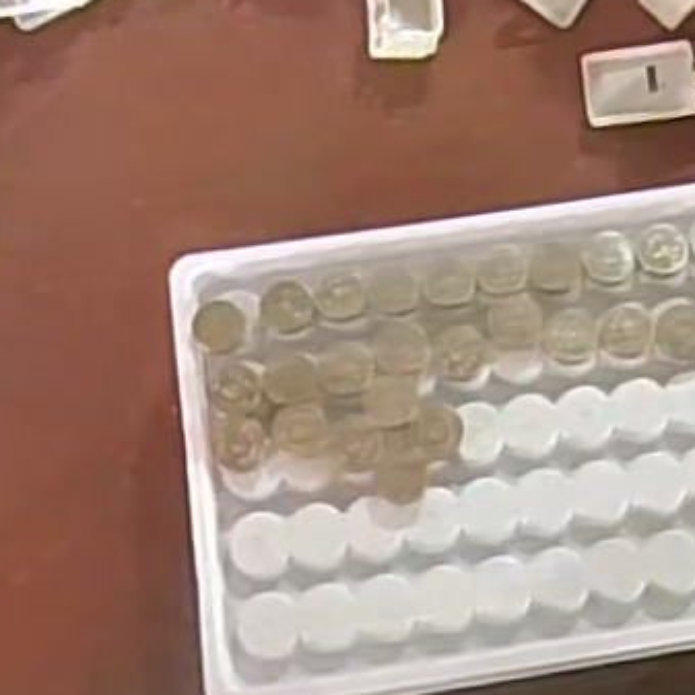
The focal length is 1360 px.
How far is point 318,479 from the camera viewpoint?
286 mm

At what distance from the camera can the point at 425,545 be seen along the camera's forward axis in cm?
28.1

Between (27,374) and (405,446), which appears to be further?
(27,374)

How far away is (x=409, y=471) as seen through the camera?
28.1 centimetres

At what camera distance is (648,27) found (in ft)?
1.12

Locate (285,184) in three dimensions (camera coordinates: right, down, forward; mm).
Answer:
(-15, -40, 338)

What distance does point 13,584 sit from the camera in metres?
0.32

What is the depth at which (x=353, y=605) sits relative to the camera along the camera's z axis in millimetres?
279

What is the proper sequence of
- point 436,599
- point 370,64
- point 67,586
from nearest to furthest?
1. point 436,599
2. point 67,586
3. point 370,64

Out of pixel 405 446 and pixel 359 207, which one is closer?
pixel 405 446

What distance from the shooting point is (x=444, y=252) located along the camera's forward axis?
0.29 meters

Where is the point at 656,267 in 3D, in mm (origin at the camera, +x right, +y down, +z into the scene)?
(66, -17, 290)

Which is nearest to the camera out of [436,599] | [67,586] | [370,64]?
[436,599]

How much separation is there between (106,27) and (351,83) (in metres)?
0.07

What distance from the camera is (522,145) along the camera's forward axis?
1.106 ft

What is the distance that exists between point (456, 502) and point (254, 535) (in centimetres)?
4.2

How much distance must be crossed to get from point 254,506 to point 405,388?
0.128 feet

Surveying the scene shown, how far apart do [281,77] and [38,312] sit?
84mm

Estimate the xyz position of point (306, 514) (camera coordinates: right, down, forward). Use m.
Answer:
(-0.008, 0.034, 0.283)

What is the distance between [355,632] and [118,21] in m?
0.17

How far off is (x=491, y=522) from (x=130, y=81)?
0.15 metres

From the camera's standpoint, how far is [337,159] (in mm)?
339

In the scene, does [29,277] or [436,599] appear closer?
[436,599]
